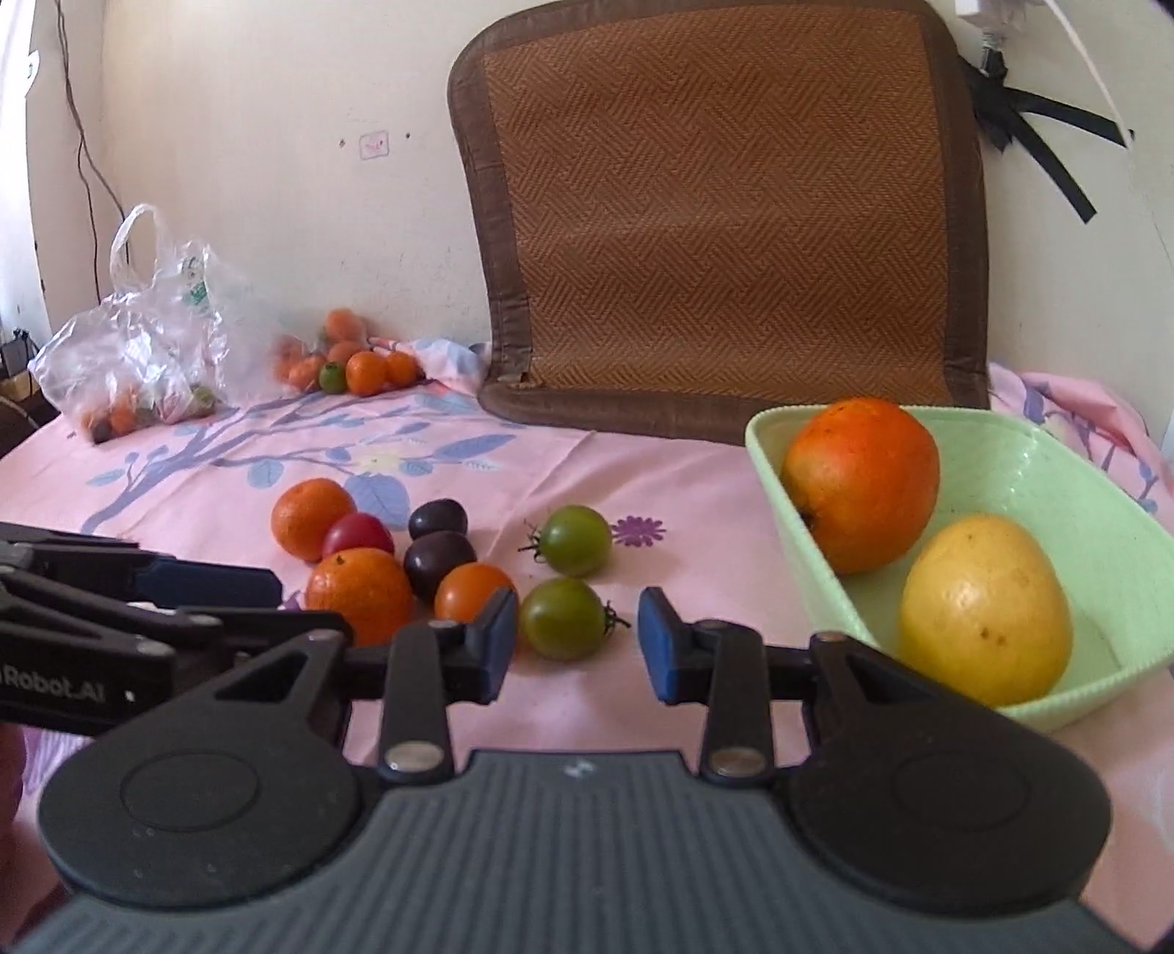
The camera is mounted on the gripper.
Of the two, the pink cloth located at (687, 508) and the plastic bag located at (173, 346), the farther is the plastic bag.
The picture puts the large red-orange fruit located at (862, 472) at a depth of 6.6 inches.
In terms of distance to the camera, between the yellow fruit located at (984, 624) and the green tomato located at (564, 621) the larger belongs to the green tomato.
